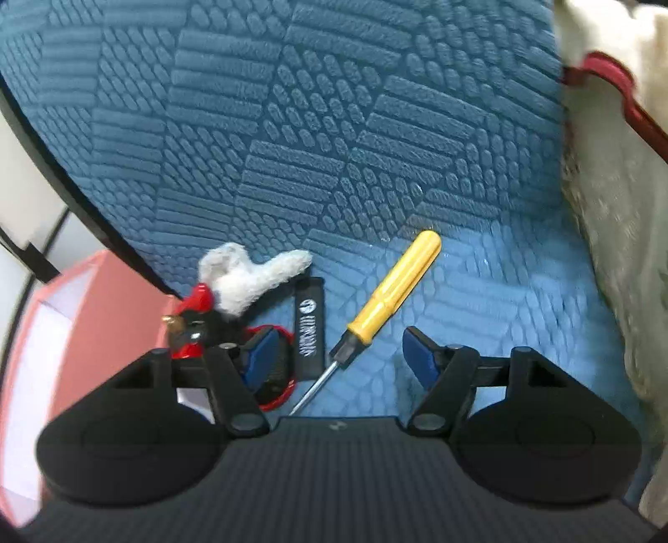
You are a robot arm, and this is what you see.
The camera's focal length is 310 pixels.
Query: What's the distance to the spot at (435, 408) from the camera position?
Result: Roughly 6.0 cm.
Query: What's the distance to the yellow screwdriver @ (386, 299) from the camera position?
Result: Roughly 19.8 cm.
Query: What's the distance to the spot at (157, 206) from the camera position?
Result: Roughly 21.3 cm.
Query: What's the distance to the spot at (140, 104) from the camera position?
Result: Roughly 15.0 cm.
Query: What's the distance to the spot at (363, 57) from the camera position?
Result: Roughly 13.7 cm.
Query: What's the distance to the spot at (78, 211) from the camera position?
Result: Roughly 19.9 cm.
